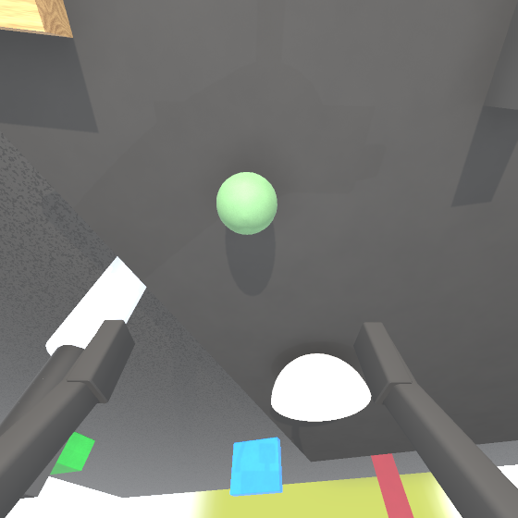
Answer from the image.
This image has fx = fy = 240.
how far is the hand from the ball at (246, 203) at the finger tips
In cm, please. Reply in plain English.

From the end effector fingertips to the ball at (246, 203) it is 11.6 cm.

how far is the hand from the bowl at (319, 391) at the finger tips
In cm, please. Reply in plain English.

From the end effector fingertips to the bowl at (319, 391) it is 42.3 cm.

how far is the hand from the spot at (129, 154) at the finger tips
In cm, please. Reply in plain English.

From the end effector fingertips to the spot at (129, 154) it is 21.0 cm.

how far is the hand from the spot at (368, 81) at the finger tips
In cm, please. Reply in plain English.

From the end effector fingertips to the spot at (368, 81) it is 21.5 cm.

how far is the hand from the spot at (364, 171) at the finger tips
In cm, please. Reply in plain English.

From the end effector fingertips to the spot at (364, 171) it is 20.2 cm.

